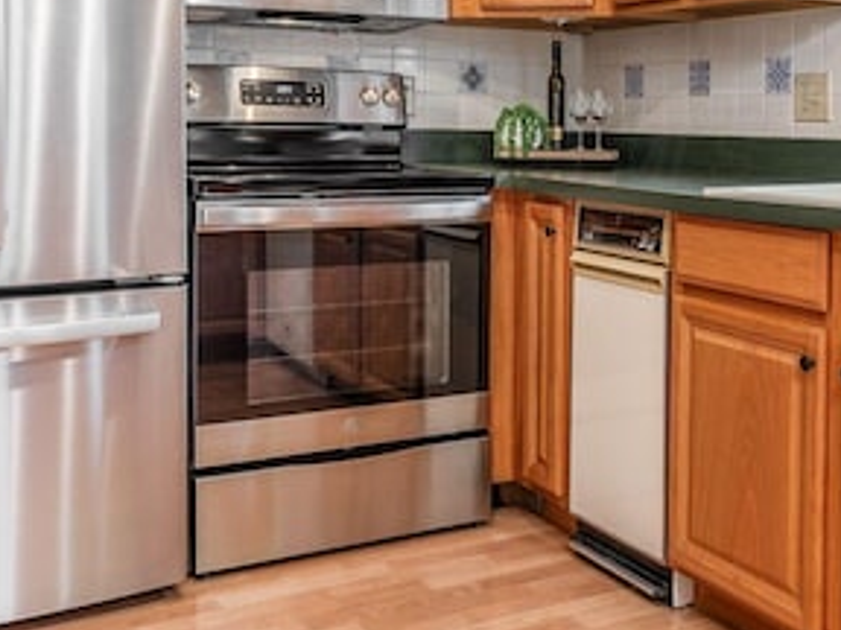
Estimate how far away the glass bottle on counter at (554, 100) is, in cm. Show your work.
Endpoints: (556, 38), (556, 149)
Actual span ≈ 35.3 cm
Apparent span = 149 − 38 = 111 px
Focal length ≈ 1160 px
Depth = focal length × actual span ÷ apparent span = 1160 × 35.3 ÷ 111 = 368.9 cm
